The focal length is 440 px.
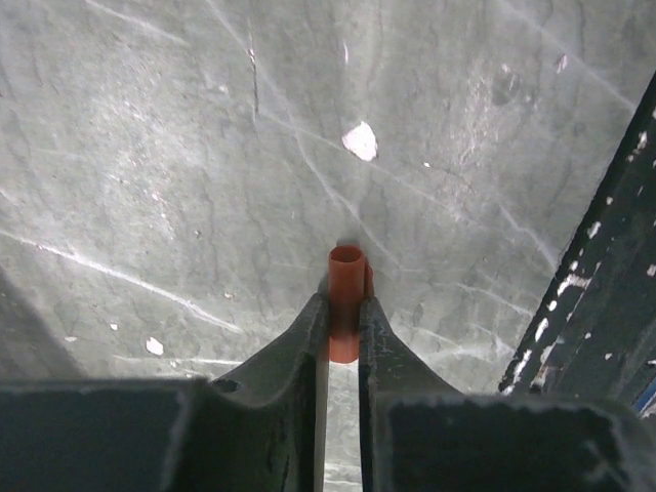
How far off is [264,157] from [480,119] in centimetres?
5.9

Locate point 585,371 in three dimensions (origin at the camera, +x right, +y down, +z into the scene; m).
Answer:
(0.103, 0.050, 0.166)

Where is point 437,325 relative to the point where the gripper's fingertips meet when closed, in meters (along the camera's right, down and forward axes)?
(0.032, 0.010, 0.007)

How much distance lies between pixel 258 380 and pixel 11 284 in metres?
0.119

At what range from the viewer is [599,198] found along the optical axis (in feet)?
0.413

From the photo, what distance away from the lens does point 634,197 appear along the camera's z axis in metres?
0.124

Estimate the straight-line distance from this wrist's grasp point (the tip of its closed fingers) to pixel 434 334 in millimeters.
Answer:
36

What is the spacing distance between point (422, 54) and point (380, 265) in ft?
0.211

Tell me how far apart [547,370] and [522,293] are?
0.142 feet

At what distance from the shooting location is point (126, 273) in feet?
0.484

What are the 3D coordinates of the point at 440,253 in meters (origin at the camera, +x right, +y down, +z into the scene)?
(0.036, 0.002, 0.139)

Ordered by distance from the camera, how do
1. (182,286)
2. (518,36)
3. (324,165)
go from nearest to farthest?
(518,36) < (324,165) < (182,286)

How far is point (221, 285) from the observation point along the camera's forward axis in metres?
0.149

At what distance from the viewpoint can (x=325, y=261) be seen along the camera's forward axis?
14.3cm

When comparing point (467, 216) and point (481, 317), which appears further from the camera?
point (481, 317)

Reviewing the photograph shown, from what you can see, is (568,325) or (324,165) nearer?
(324,165)

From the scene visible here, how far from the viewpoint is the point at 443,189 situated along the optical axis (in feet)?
0.416

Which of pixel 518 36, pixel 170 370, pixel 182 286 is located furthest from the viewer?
pixel 170 370

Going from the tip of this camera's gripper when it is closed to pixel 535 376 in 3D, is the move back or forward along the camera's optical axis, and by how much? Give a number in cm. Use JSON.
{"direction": "forward", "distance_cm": 2.0}

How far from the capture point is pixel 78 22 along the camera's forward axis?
10.8cm

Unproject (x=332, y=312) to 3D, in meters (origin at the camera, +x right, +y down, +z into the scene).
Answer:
(0.001, 0.017, 0.117)

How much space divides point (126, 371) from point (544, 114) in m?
0.168

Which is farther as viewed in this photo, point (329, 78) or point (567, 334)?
point (567, 334)

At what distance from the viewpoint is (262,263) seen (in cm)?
14.4

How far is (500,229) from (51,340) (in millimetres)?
160

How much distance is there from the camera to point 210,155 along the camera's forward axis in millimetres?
124

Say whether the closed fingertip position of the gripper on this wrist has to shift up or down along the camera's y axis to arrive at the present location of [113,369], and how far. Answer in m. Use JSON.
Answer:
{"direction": "down", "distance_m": 0.028}
